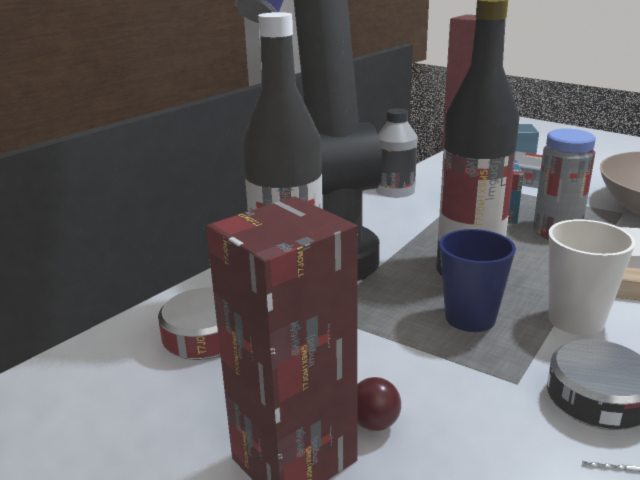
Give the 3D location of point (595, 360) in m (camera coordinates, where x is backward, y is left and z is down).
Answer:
(-0.554, -0.234, 0.102)

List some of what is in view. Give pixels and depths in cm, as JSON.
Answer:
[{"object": "ball", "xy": [377, 404], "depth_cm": 51.1}, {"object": "bottle", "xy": [398, 156], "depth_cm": 94.3}]

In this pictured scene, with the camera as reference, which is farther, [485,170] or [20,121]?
[20,121]

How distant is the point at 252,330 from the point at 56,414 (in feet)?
0.834

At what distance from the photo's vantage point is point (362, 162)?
69.8 cm

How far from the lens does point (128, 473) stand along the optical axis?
50.0 centimetres

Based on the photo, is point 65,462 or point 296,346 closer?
point 296,346

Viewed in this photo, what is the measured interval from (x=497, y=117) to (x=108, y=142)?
553mm

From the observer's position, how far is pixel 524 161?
3.318 feet

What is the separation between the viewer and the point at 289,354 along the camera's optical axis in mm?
414

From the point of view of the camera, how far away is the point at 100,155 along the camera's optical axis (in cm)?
92.5

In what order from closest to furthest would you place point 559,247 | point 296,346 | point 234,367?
point 296,346
point 234,367
point 559,247

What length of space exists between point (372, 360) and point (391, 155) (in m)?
0.406

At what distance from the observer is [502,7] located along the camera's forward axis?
0.628 meters

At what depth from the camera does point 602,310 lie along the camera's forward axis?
0.631m

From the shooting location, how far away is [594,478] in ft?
1.589

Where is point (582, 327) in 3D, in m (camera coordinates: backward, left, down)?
(-0.641, -0.258, 0.086)

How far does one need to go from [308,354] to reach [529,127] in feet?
2.677
